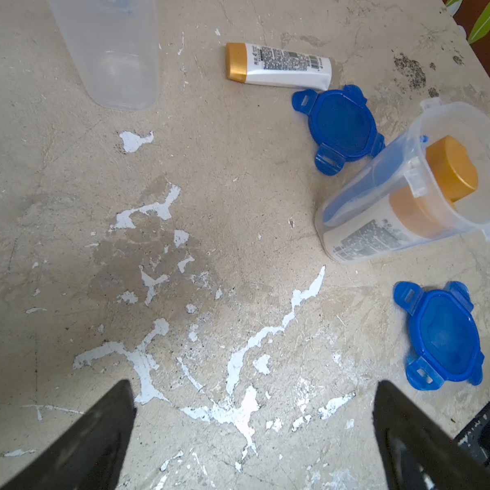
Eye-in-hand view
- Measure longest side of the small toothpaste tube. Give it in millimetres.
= 120
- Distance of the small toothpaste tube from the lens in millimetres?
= 290
